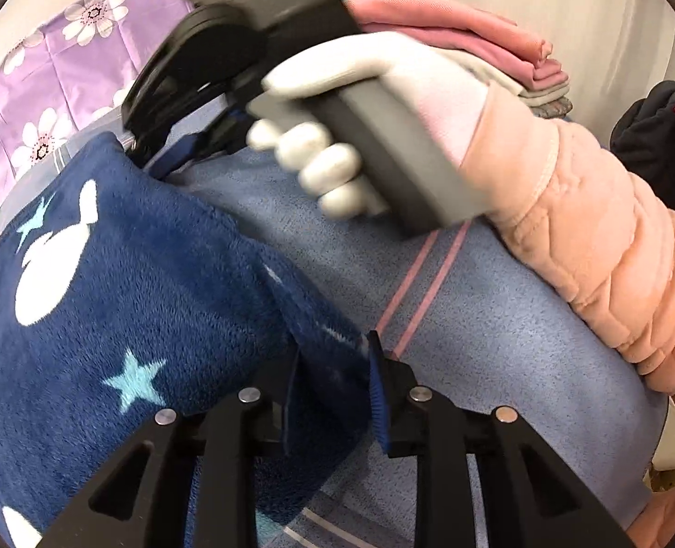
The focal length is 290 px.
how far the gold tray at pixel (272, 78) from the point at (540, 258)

I don't see the gold tray anywhere in the frame.

distance from camera to the point at (453, 491)?

1.7 in from the camera.

Where in the image can you see a navy fleece garment?

(123, 302)

is there a blue-grey bedspread here
(yes/no)

Yes

